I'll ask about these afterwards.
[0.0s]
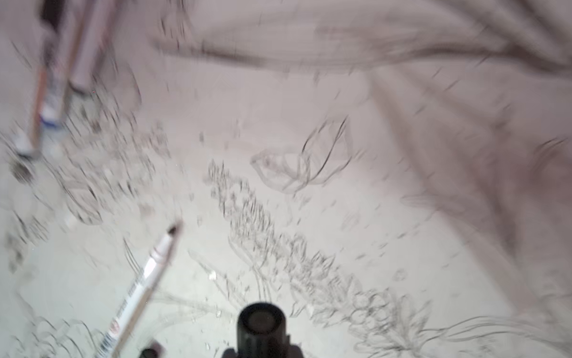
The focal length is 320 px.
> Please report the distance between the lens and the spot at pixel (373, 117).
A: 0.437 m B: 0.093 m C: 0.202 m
C
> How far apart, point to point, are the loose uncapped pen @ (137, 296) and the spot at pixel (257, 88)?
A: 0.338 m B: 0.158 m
B
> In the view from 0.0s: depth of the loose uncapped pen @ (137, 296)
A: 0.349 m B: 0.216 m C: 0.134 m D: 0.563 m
B
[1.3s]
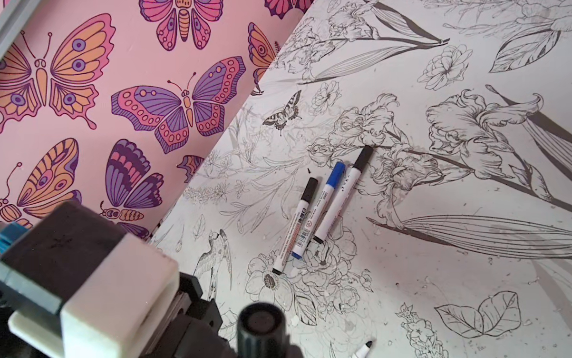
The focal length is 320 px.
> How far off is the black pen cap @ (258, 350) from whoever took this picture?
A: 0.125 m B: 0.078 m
B
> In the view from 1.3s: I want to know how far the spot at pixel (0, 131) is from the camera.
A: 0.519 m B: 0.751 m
A
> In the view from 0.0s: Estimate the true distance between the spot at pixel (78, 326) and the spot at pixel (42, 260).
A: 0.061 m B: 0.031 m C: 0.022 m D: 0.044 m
A
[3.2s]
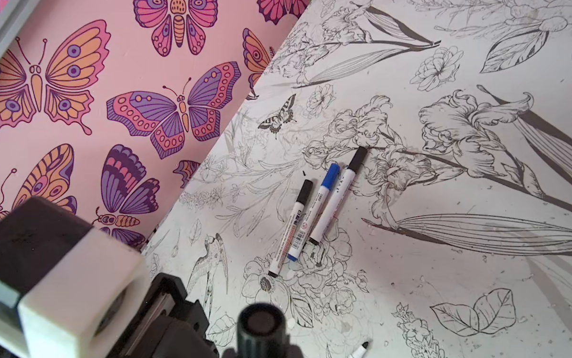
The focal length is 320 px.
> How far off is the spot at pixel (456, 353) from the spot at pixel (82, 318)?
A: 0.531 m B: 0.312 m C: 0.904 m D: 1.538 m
B
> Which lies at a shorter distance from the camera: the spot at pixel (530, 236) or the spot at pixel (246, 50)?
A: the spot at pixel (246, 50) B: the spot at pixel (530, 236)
B
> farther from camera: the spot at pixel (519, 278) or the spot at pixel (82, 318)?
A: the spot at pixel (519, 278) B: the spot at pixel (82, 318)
A
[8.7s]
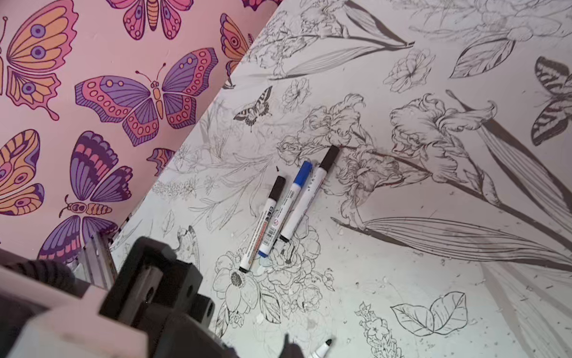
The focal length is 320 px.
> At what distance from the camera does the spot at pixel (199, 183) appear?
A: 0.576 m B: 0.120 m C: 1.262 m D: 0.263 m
A
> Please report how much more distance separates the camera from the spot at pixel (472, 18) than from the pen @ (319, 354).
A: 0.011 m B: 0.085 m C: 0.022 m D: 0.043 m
B
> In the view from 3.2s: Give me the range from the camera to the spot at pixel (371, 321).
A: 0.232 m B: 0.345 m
B
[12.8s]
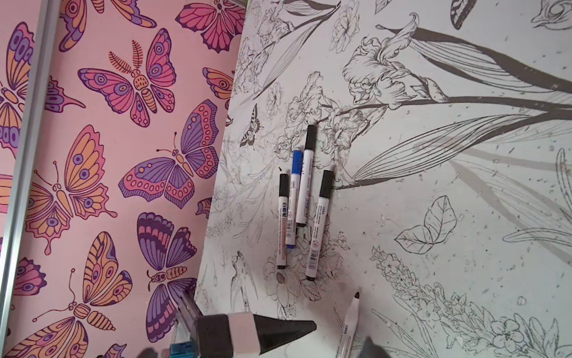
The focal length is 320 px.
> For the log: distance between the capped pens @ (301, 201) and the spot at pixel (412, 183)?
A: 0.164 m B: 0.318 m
A
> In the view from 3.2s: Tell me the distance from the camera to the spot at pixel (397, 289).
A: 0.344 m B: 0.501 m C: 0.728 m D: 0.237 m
A
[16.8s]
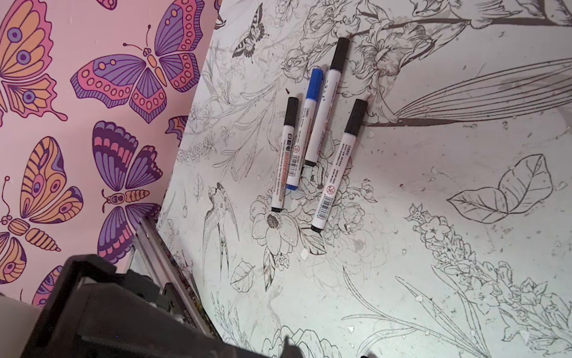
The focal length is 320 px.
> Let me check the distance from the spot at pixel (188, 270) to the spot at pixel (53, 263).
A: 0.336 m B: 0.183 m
A
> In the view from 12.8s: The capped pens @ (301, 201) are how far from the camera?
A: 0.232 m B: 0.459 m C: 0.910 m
B
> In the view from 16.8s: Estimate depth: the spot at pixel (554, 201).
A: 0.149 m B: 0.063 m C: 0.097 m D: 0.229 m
D
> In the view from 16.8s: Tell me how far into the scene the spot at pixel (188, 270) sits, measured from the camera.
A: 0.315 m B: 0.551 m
B
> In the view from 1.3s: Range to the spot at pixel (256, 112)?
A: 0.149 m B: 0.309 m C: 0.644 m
C
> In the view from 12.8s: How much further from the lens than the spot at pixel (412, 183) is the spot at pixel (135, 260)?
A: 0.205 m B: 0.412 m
B
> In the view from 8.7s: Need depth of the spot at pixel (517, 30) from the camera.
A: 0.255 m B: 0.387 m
B
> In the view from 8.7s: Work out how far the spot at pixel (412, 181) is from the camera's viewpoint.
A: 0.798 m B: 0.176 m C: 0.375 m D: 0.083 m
C
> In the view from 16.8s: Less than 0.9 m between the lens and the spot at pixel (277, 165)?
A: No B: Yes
B
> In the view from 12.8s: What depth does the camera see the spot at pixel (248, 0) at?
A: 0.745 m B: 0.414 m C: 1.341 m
A
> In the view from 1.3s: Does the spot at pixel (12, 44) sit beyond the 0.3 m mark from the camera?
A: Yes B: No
A
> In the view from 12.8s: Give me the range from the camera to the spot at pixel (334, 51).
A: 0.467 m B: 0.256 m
A
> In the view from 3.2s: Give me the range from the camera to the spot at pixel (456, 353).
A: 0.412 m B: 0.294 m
B
